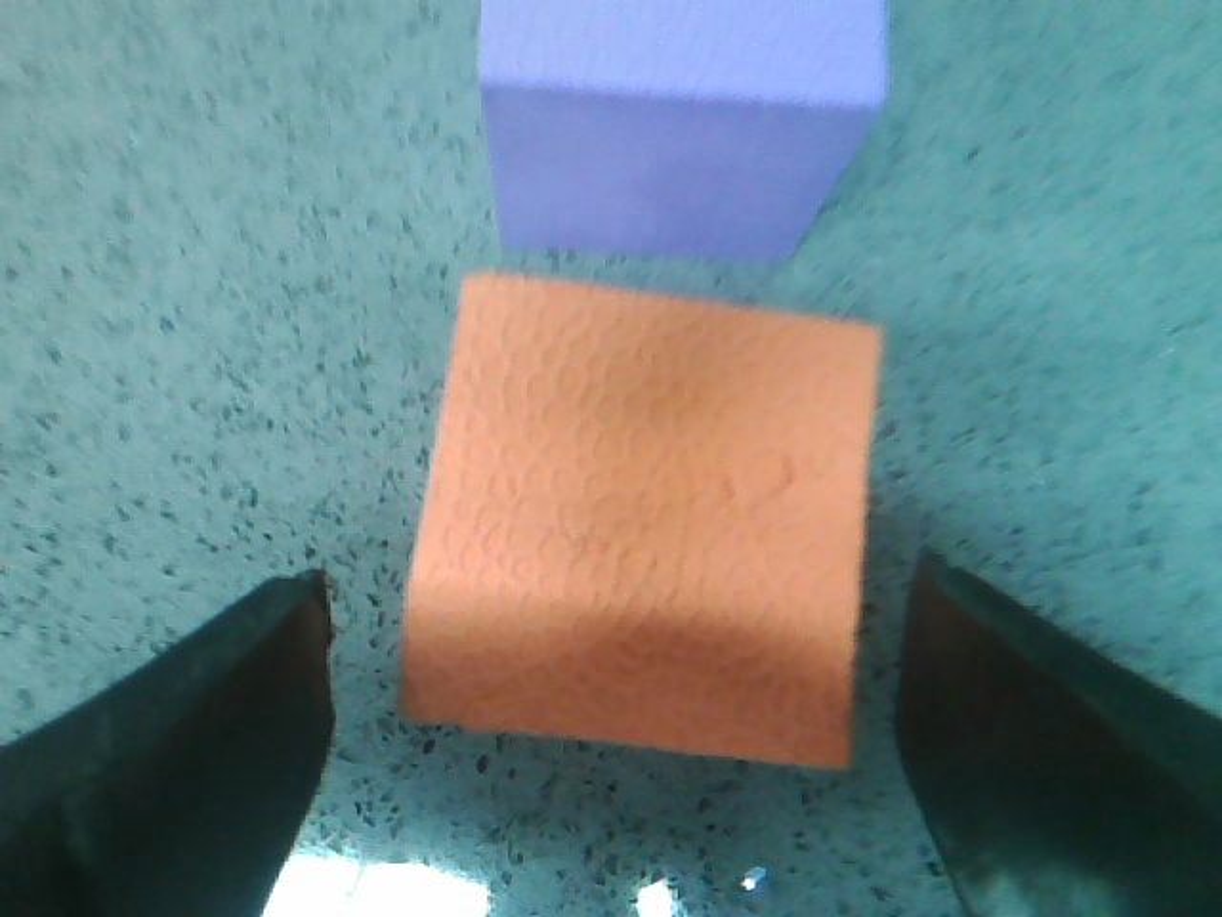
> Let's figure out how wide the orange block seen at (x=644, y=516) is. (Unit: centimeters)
The orange block seen at (x=644, y=516): about 5.8 cm.
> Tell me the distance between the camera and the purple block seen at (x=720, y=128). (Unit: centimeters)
It's about 14.4 cm away.
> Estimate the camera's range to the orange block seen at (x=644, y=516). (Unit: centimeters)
I'd estimate 12.4 cm.
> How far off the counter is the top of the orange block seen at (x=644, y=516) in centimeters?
Its top is 6.2 cm up.
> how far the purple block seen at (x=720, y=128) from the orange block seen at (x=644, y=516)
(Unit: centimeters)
It's about 6.2 cm.
